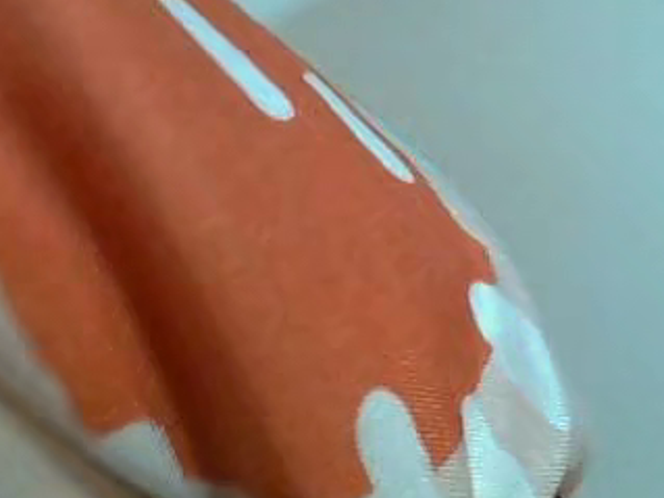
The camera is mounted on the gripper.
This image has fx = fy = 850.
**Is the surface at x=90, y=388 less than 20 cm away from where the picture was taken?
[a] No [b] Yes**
b

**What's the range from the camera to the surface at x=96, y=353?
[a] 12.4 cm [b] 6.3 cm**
b

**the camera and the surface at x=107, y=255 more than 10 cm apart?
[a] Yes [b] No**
b

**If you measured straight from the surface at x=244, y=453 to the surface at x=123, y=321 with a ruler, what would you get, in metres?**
0.014 m

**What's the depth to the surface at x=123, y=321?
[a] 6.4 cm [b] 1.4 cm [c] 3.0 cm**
a

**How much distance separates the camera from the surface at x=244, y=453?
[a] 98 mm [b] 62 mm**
b

